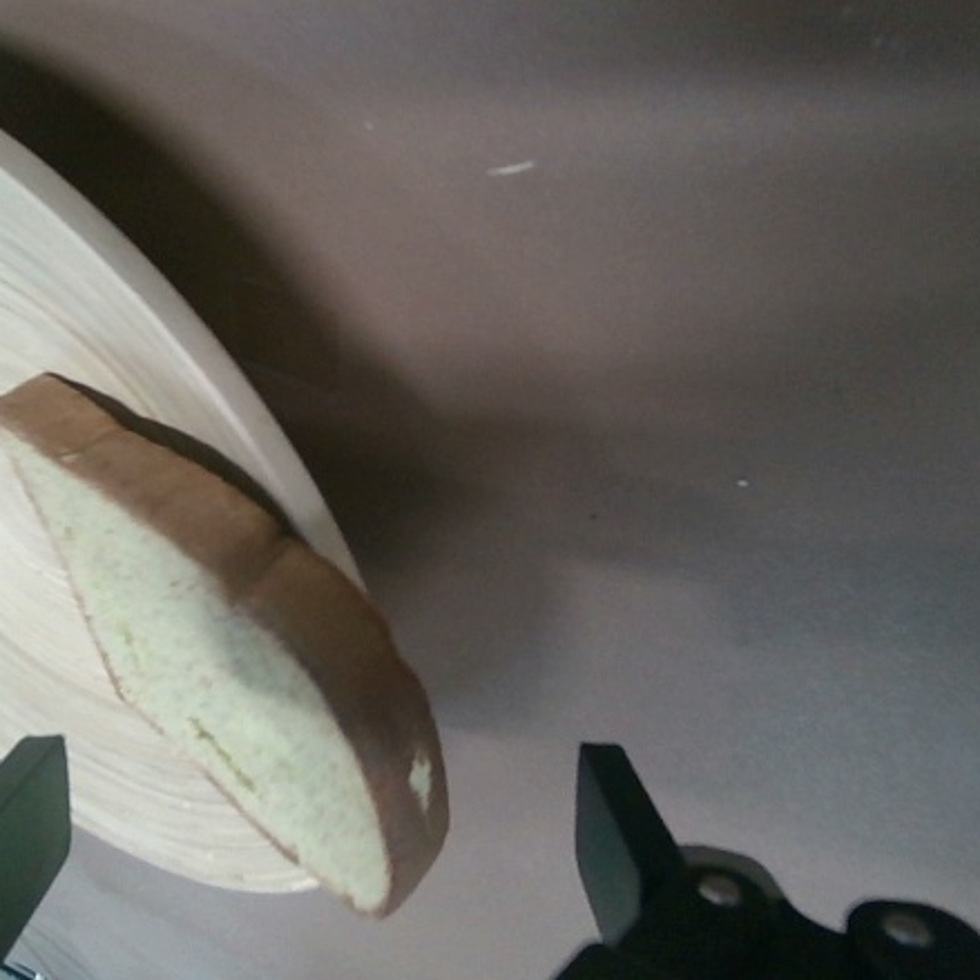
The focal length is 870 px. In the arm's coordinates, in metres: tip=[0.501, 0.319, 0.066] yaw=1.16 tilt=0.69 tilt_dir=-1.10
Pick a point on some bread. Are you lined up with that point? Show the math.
Bread: at (264, 666)
Going straight down, the gripper lands at: (338, 749)
Gap right in the picture: about -0.020 m
Gap up in the picture: about 0.008 m
Picture right, in the arm's axes = (cos(yaw), sin(yaw)) = (cos(1.16), sin(1.16)) = (0.399, 0.917)
Picture up, in the arm's axes = (-sin(yaw), cos(yaw)) = (-0.917, 0.399)
Move = gap right * picture right + gap up * picture up = -0.020 * (0.399, 0.917) + 0.008 * (-0.917, 0.399) = (-0.015, -0.015) m
New position = tip + move = (0.501, 0.319) + (-0.015, -0.015) = (0.486, 0.304) m
Length of the move = sqrt((-0.015)^2 + (-0.015)^2) = 0.021 m
Lined up (within 0.02 m)? 0.021 >= 0.02, so no
